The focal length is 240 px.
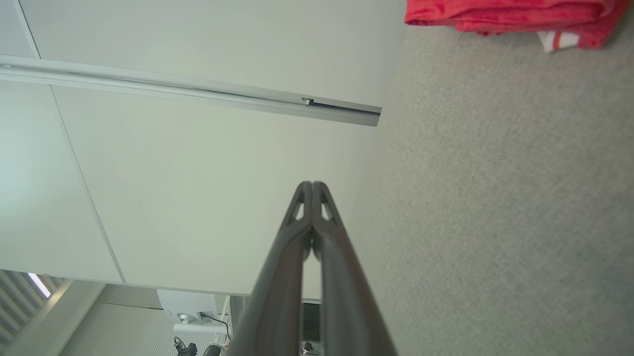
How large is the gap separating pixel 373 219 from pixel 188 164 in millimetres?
711

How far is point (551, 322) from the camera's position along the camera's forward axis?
128 millimetres

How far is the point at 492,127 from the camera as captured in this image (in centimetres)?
17.4

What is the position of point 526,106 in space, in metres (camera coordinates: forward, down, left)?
(0.150, -0.044, -0.134)

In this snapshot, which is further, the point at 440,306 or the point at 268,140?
the point at 268,140

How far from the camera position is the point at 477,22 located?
145mm

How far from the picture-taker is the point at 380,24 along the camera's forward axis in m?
0.609

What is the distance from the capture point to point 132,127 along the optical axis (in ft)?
2.500

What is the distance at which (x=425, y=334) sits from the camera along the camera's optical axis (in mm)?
229

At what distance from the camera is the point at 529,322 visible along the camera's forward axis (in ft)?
0.456

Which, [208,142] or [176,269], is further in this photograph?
[176,269]

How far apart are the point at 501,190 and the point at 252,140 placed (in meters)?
0.719

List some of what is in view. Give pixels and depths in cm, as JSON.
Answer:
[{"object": "garment", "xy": [510, 15], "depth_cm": 12.7}]

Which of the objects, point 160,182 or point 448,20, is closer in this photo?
point 448,20

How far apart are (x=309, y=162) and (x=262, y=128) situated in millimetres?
192

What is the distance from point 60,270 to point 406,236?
172.4 cm

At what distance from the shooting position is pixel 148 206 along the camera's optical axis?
3.107 ft

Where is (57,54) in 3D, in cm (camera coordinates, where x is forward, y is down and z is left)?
(63.8, -34.1, 72.8)
